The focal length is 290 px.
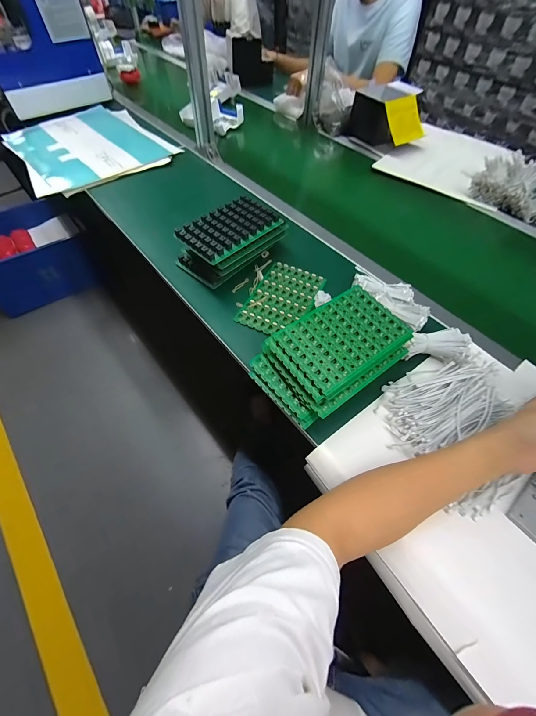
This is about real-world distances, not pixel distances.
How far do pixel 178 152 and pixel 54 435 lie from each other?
3.663 feet

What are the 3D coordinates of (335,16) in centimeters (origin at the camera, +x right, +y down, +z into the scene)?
(26.0, -130.8, 113.1)

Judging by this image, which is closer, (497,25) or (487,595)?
(487,595)

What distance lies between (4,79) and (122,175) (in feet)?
1.620

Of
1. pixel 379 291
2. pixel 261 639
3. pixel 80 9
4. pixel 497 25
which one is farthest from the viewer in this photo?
pixel 497 25

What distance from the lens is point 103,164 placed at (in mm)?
807

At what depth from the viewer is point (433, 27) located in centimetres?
156.8

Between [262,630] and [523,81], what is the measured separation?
2.269 m

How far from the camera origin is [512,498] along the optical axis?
1.313 feet

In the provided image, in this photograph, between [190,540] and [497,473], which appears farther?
[190,540]

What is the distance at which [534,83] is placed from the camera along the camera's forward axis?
4.494 ft

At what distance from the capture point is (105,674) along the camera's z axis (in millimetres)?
778

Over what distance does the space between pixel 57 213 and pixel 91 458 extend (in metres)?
1.220

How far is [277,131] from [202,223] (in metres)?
0.914

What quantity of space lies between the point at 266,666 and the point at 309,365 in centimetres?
31.2

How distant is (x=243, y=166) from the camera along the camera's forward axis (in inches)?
43.00

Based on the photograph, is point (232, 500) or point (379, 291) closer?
point (379, 291)

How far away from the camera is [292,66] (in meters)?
1.155

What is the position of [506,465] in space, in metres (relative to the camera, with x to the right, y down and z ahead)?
(0.302, 0.136, 0.373)

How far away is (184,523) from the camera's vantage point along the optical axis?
1.009m

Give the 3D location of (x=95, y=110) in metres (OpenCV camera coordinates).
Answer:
(-0.602, -0.864, 1.028)

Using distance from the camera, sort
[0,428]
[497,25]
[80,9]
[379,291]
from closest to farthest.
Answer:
[379,291]
[80,9]
[0,428]
[497,25]

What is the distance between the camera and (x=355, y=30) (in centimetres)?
109.9
